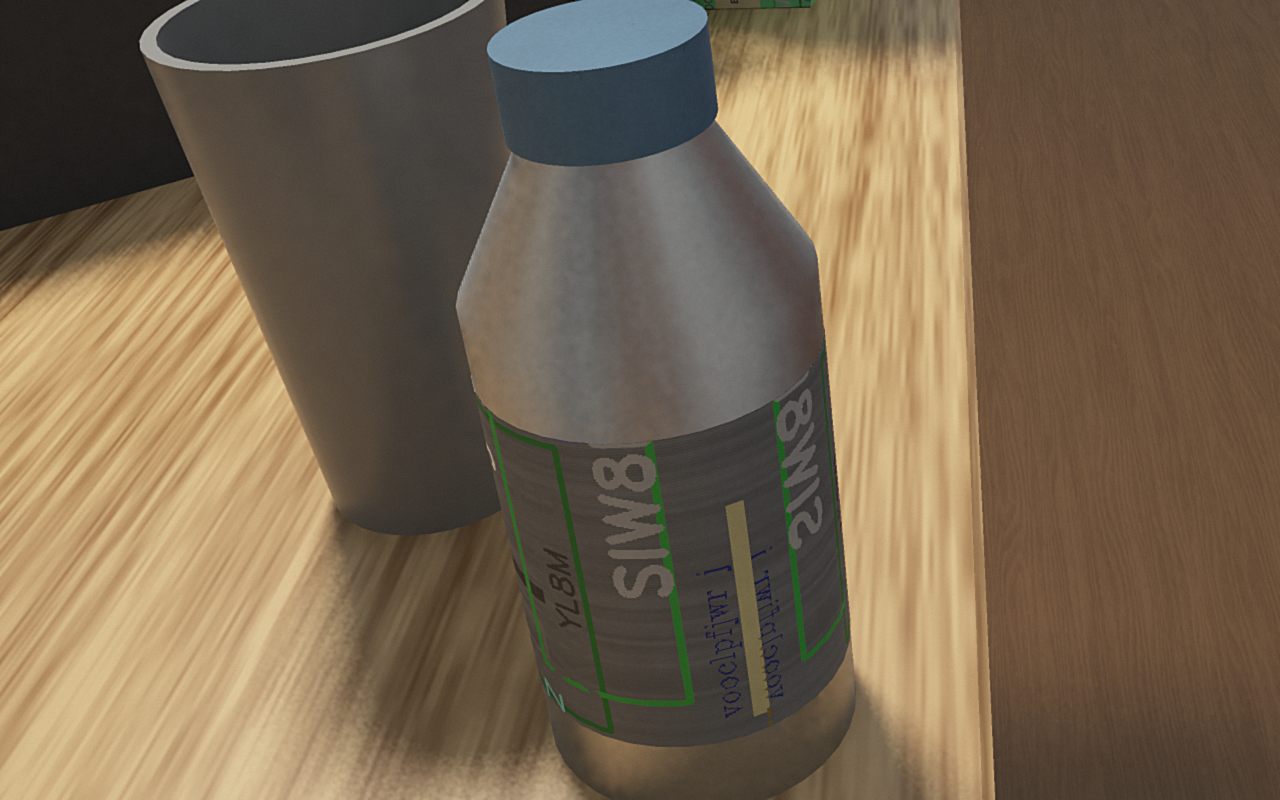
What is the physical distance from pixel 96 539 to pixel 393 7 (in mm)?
133

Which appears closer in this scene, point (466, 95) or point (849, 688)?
point (849, 688)

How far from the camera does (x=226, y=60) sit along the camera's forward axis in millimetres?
312

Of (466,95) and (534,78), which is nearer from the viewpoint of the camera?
(534,78)

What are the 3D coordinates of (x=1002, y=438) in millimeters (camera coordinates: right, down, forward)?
(447, 48, 1912)

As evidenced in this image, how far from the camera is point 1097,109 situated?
2.73 m

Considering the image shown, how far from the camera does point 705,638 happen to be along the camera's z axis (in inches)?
9.03

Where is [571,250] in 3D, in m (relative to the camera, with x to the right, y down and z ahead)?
(-0.009, -0.020, 0.206)

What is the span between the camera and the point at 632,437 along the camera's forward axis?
0.21 m

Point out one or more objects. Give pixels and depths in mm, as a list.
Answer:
- cup [352,223]: 280 mm

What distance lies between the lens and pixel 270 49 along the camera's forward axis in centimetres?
31.9

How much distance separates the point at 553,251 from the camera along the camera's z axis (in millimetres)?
207

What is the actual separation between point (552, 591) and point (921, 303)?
0.575 ft

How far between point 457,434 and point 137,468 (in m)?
0.10

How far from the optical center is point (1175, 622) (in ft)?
5.22

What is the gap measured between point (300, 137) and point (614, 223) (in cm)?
8.9

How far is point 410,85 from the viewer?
270 mm

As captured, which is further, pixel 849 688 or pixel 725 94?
pixel 725 94
